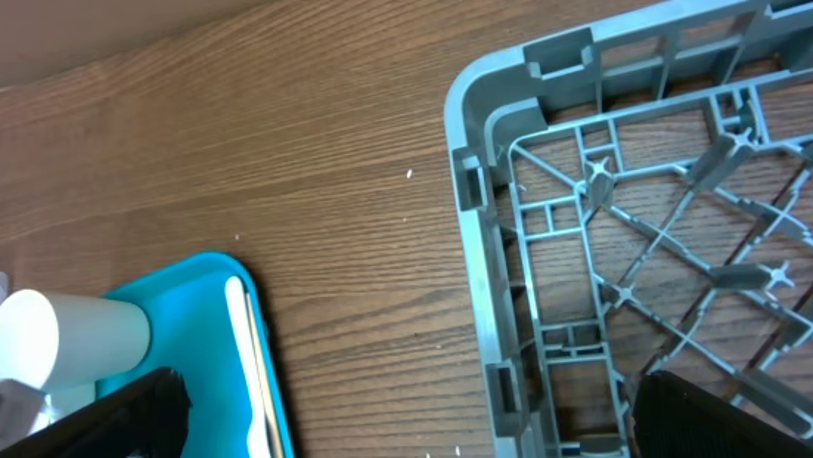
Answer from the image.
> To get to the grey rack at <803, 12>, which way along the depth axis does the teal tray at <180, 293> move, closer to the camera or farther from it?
closer
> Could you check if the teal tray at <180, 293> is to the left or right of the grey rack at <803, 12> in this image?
left
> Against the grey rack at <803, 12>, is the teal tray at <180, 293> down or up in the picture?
down
